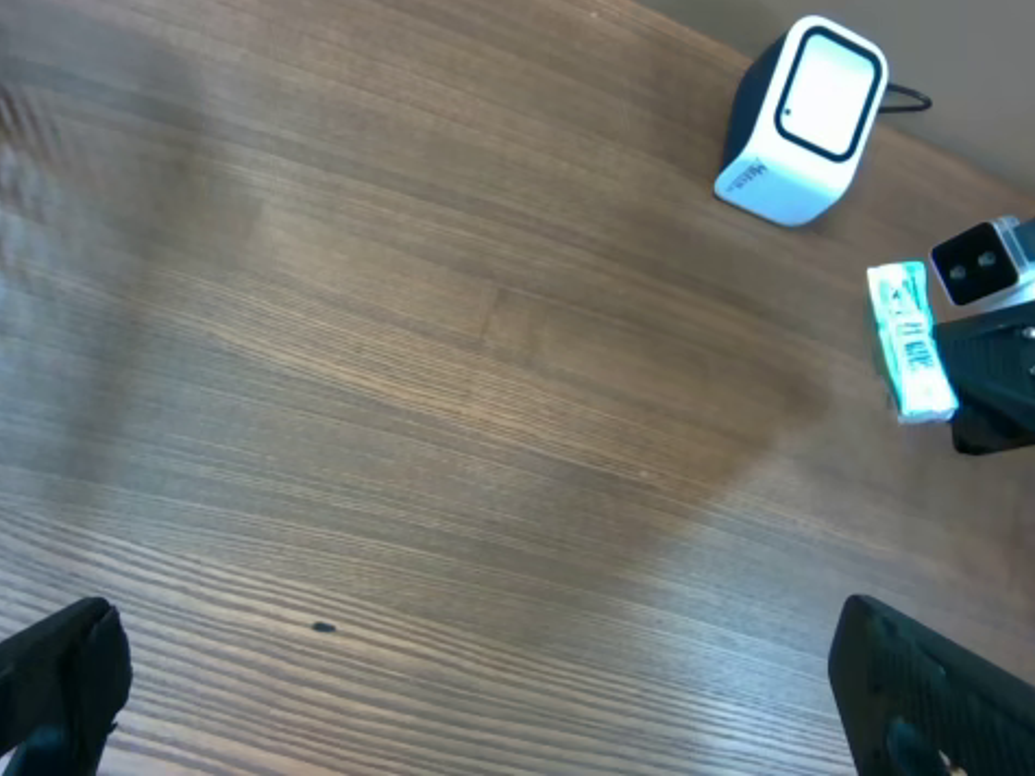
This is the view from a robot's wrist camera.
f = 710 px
Would it be correct to say the scanner sits farther from the lens than the packet near column 907, row 338? Format: JSON
Answer:
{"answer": "yes"}
Sliding a ruler held flat across the picture from its bottom edge upward, which of the scanner or the packet near column 907, row 338 does the ruler reach first? Format: JSON
Answer:
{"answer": "the packet"}
Is there more horizontal room between the scanner and the left edge of the photo than between it and the right edge? Format: JSON
Answer:
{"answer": "yes"}
If the lens is focused on the scanner, should I tell the photographer to turn the focus nearer or farther to sharpen the packet near column 907, row 338? Format: JSON
Answer:
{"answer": "nearer"}
If this photo were mirrored left to right, would the scanner end up on the right half? Format: JSON
Answer:
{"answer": "no"}
